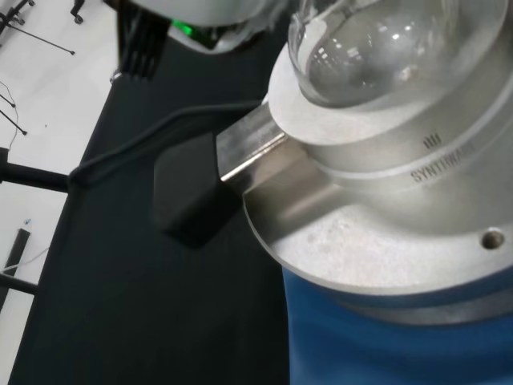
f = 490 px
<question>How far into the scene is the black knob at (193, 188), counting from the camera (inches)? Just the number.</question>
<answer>7.0</answer>
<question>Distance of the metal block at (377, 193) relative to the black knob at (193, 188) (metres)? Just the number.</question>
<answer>0.065</answer>
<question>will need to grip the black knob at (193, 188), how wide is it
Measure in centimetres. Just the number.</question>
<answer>2.9</answer>
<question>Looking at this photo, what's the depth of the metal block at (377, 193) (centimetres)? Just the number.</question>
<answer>15.5</answer>
